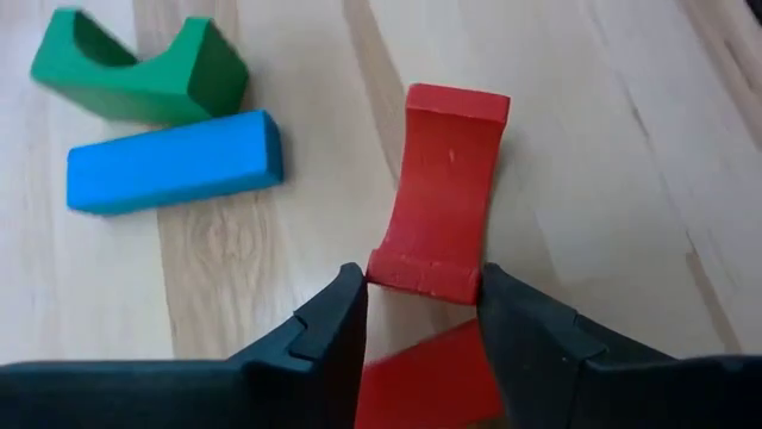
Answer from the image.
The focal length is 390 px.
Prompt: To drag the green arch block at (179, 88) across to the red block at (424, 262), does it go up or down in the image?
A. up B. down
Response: B.

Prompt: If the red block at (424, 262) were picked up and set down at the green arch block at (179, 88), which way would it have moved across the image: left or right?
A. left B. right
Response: A.

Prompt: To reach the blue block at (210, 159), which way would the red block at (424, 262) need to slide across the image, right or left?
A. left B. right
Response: A.

